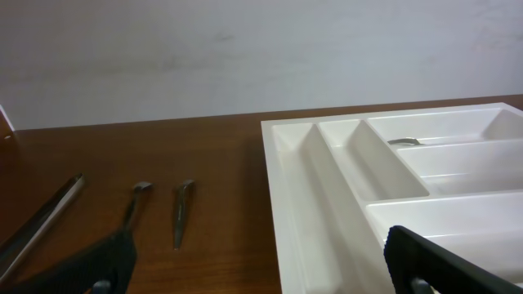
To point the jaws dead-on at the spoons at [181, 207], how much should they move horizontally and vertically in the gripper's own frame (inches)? 4.2 left, then 6.1 down
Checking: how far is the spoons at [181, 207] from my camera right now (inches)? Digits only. 13.9
